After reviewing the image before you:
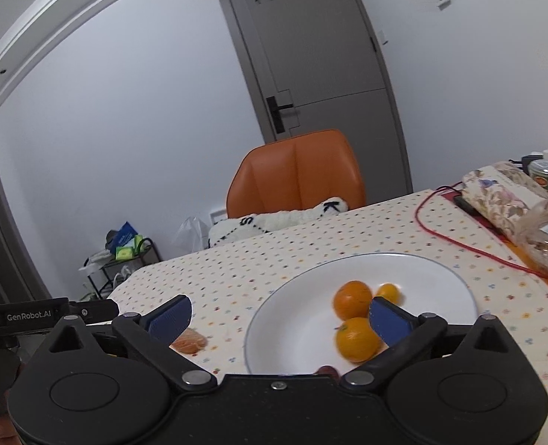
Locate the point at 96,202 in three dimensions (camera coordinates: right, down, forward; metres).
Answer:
(-1.383, -0.170, 1.850)

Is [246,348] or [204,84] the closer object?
[246,348]

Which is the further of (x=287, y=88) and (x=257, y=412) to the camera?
(x=287, y=88)

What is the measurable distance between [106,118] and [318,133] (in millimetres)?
1624

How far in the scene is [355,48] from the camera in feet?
4.783

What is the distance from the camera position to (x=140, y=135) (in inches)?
66.39

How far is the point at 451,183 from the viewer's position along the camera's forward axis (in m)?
1.175

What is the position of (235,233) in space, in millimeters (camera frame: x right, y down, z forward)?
(-119, 33, 861)

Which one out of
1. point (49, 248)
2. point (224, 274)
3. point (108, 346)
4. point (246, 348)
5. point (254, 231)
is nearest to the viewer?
point (108, 346)

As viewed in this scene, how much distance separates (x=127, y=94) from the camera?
62.44 inches

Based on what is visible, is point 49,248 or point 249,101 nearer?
point 249,101

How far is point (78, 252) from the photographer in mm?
2005

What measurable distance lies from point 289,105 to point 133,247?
1.422m

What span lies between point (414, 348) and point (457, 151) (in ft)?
4.300

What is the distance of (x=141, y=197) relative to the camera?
183.6 centimetres

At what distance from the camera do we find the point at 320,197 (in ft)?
2.767

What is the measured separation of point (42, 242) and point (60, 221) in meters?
0.415

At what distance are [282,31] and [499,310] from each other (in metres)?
1.795

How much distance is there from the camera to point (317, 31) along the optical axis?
1432mm

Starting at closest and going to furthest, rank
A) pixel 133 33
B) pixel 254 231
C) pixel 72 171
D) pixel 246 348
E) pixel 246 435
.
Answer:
pixel 246 435, pixel 246 348, pixel 254 231, pixel 133 33, pixel 72 171

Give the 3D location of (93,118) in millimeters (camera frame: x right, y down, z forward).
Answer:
(-1326, -778, 1633)

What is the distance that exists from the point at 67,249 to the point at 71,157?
0.846m

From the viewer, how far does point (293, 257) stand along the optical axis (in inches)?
17.62
